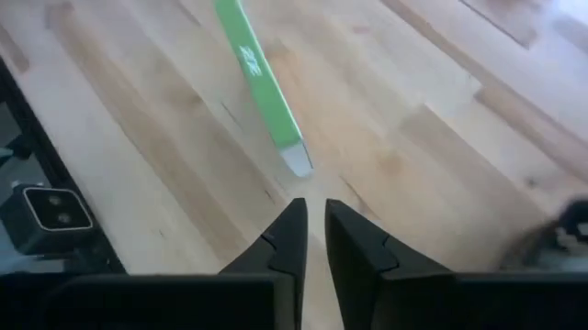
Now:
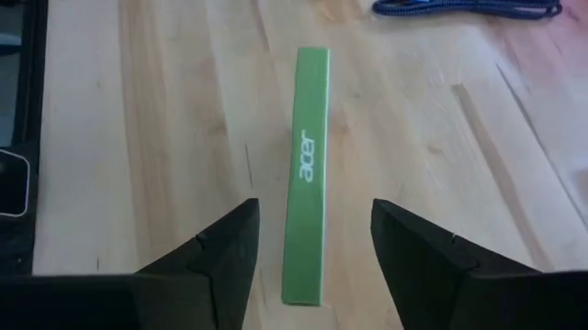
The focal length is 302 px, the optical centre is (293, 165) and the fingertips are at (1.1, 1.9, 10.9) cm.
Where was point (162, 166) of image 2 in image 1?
[169, 148]
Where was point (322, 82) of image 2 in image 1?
[238, 11]
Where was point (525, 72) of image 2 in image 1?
out of view
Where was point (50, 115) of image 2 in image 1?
[67, 154]
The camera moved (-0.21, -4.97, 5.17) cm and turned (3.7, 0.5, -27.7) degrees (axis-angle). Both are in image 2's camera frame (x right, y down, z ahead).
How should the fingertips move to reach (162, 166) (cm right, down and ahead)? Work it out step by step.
Same point in image 1: (169, 148)
Lens distortion: small
With the camera's turn undone = (169, 148) rotated by (-3.7, -0.5, 27.7) degrees = (184, 111)
Disparity in y = 111 - 166 = -55 px
Pixels from centre = 111 - 165 = -54 px
Depth = (focal length × move down - pixels from centre × move ahead) / disparity = (302 × (-4.97) - (-54) × 5.17) / (-55) = (-1500.94 - (-279.18)) / (-55) = -1221.76 / (-55) = 22.2 cm
Right of the camera = (x - centre x) × depth / focal length = (162 - 293) × 22.2 / 302 = -9.6 cm
Down from the camera = (y - centre y) × depth / focal length = (166 - 165) × 22.2 / 302 = 0.1 cm
From the fingertips = (right, down, depth) - fingertips = (-9.6, 0.1, 22.2) - (1.1, 1.9, 10.9) = (-10.7, -1.8, 11.3) cm
Is that point where the fingertips would close? no
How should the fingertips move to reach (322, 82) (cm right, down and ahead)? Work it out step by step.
Same point in image 1: (238, 11)
Lens distortion: small
With the camera's turn undone = (238, 11) rotated by (-3.7, -0.5, 27.7) degrees = (308, 26)
Disparity in y = 26 - 82 = -56 px
Pixels from centre = 26 - 165 = -139 px
Depth = (focal length × move down - pixels from centre × move ahead) / disparity = (302 × (-4.97) - (-139) × 5.17) / (-56) = (-1500.94 - (-718.63)) / (-56) = -782.31 / (-56) = 14.0 cm
Right of the camera = (x - centre x) × depth / focal length = (322 - 293) × 14.0 / 302 = 1.3 cm
Down from the camera = (y - centre y) × depth / focal length = (82 - 165) × 14.0 / 302 = -3.8 cm
From the fingertips = (right, down, depth) - fingertips = (1.3, -3.8, 14.0) - (1.1, 1.9, 10.9) = (0.2, -5.7, 3.1) cm
Is that point where the fingertips would close? no
